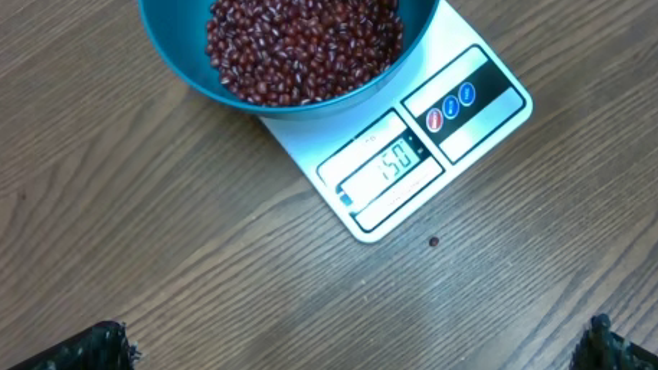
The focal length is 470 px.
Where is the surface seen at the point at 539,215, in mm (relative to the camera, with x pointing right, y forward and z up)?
(141, 305, -20)

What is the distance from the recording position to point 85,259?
13.28 inches

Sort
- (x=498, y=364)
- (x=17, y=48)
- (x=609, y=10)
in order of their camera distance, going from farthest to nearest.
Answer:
(x=17, y=48) > (x=609, y=10) > (x=498, y=364)

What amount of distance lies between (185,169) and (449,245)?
7.63 inches

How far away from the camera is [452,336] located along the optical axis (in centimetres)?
29.6

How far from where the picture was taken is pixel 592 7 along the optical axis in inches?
12.98

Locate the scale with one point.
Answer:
(474, 118)

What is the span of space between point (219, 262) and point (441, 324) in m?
0.15

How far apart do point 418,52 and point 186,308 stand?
0.23 m

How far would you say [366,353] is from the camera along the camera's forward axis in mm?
301

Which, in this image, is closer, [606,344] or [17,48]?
[606,344]

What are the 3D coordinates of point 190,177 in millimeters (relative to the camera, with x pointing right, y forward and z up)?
(-98, 340, 5)

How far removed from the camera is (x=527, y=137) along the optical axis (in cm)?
31.6

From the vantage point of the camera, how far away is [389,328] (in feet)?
0.99

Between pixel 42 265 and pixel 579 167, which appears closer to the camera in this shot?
pixel 579 167

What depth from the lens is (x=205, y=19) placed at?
309 millimetres

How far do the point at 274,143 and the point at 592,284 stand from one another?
234mm

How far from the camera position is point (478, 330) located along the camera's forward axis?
29.5 cm
